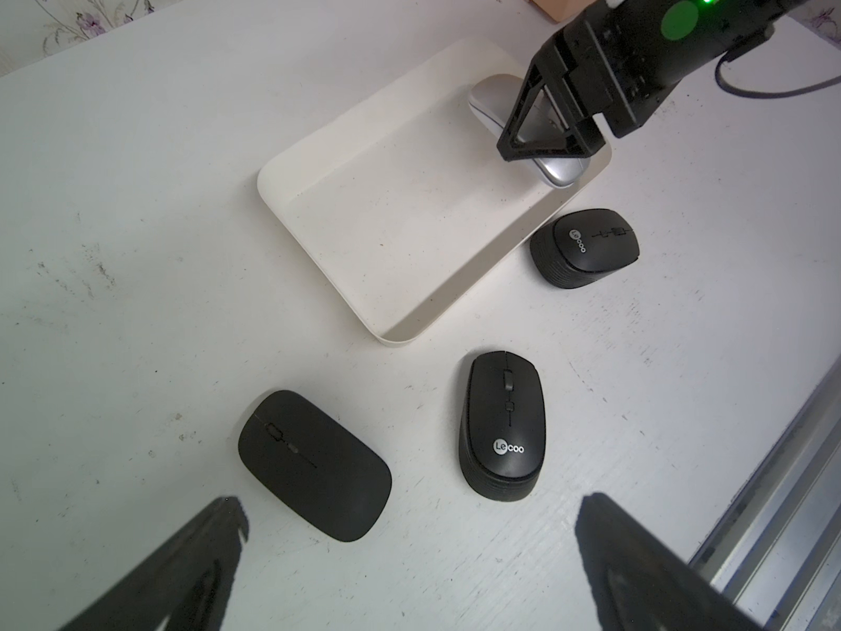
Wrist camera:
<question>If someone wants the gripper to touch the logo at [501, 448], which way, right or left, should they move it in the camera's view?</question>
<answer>right</answer>
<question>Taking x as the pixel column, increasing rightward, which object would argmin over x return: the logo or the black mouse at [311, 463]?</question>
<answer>the black mouse</answer>
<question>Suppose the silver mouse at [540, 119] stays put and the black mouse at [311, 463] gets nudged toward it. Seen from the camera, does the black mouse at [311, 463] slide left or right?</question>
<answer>right</answer>
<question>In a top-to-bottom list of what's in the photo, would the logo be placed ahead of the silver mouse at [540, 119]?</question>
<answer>no</answer>
